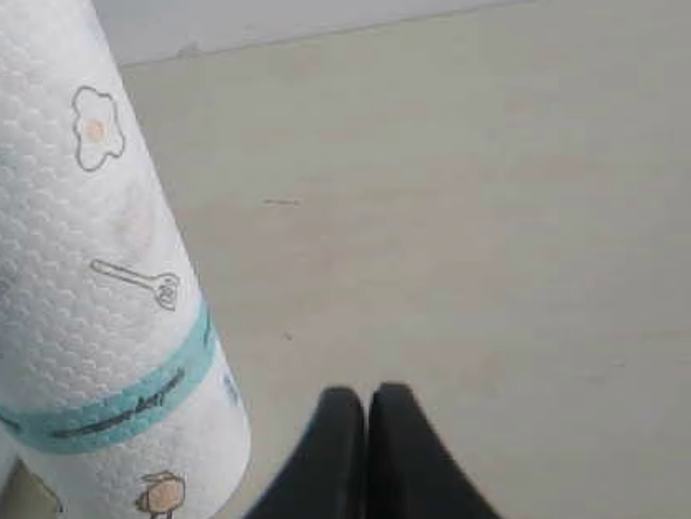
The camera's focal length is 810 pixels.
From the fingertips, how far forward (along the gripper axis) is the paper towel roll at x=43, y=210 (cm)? Approx. 11.8 cm.
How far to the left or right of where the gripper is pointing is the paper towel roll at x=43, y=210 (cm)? 9.1 cm to the left, more or less.
